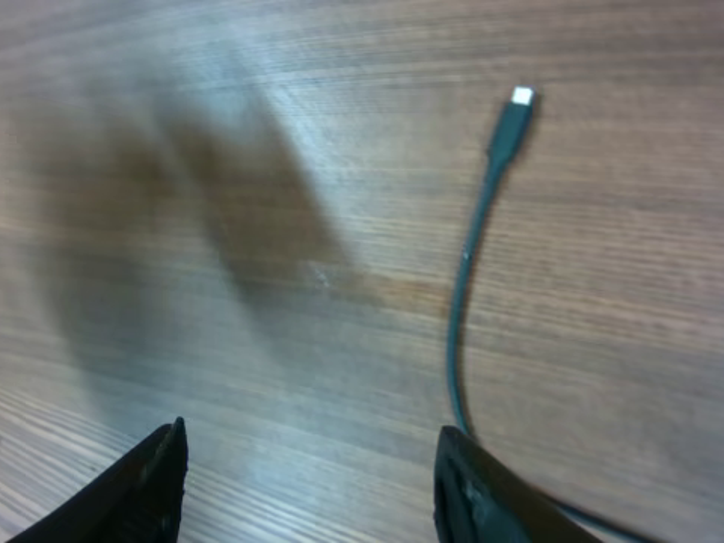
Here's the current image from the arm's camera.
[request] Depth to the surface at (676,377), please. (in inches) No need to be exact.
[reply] Around 8 inches.
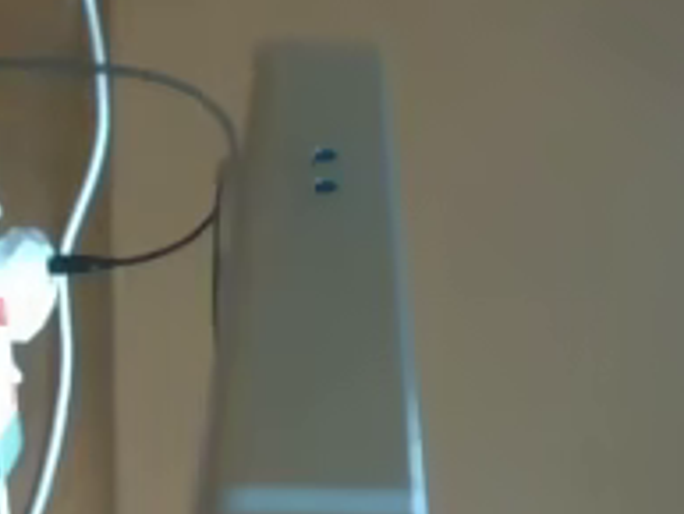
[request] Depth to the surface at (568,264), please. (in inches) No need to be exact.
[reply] Around 40 inches.
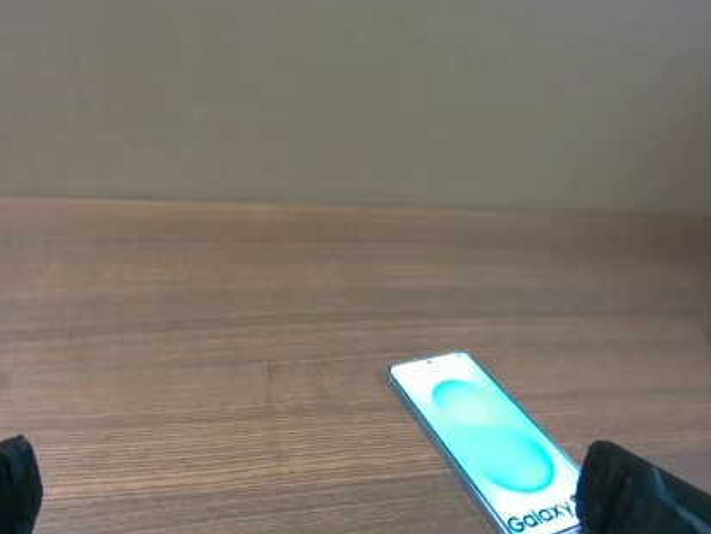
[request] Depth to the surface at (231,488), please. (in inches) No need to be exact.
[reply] Around 11 inches.
